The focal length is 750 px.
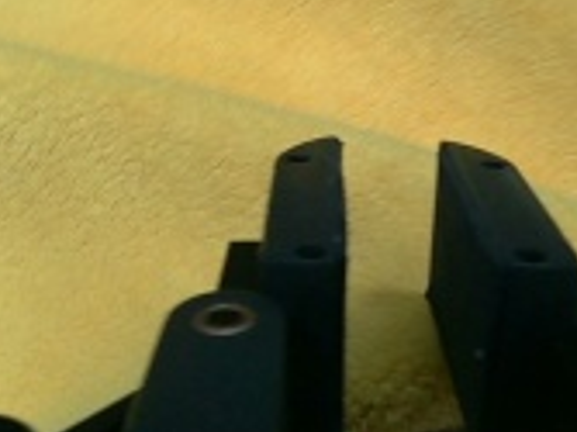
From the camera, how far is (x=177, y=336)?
0.231ft

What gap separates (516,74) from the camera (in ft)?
0.583

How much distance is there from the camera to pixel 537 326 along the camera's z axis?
7.6cm

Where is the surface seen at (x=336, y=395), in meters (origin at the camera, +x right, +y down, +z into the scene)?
(0.005, 0.019, 0.080)

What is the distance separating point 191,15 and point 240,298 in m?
0.139

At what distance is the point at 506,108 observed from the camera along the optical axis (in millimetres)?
176

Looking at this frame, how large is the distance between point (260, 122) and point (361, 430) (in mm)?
79

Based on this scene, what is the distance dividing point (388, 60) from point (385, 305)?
0.267 feet

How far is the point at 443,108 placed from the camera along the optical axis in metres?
0.179

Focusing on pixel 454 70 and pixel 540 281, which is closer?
pixel 540 281

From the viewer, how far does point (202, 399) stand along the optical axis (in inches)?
2.45

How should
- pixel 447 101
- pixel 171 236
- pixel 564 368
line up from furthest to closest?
pixel 447 101 → pixel 171 236 → pixel 564 368

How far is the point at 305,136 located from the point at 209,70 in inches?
1.61

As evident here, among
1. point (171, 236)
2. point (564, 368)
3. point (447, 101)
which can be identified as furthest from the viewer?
point (447, 101)

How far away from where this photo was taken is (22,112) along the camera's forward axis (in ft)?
0.549

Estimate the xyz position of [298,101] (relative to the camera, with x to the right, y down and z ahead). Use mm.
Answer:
(3, -28, 184)

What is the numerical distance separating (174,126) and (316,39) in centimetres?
5.0

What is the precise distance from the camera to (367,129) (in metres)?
0.179

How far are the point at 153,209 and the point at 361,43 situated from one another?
69 mm

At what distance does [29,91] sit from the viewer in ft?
0.554

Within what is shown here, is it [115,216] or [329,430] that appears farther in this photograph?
[115,216]

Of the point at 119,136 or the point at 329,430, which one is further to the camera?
the point at 119,136

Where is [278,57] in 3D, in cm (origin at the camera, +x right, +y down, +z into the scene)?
(-0.2, -4.1, 19.1)
